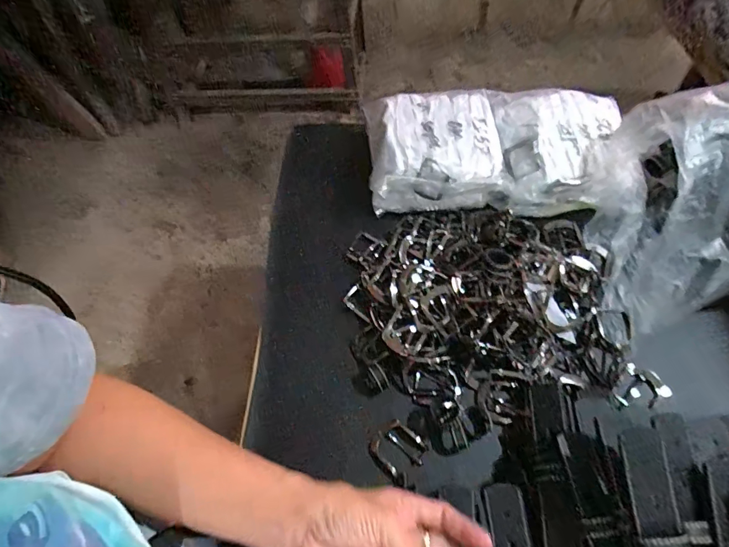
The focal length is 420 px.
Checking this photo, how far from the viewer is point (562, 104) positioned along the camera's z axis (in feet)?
1.897

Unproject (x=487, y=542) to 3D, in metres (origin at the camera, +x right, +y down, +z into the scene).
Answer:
(0.092, 0.200, 0.314)

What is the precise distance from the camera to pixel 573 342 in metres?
0.477

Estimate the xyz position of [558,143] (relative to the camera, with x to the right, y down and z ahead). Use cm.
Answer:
(25.2, -16.9, 54.7)

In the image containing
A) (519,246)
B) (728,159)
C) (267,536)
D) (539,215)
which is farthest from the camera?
(539,215)

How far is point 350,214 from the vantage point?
589mm

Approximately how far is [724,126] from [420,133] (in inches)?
12.34

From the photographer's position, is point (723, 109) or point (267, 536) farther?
point (723, 109)

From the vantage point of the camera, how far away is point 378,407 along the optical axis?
465 millimetres

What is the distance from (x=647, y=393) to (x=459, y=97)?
438 mm

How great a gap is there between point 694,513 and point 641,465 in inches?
1.73

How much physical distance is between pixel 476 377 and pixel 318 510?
23.6 cm

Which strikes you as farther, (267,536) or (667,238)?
(667,238)

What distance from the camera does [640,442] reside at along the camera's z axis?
348mm

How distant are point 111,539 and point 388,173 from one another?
444mm

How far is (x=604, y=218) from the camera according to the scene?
553mm

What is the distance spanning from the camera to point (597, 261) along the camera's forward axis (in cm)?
55.1

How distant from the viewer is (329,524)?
289mm

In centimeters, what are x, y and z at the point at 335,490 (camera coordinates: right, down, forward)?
(-2.1, 15.9, 31.0)

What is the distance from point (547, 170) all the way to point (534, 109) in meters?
0.102

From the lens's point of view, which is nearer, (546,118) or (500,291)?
(500,291)

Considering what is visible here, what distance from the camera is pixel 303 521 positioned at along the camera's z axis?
0.963ft

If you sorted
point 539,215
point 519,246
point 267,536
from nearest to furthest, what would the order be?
point 267,536, point 519,246, point 539,215
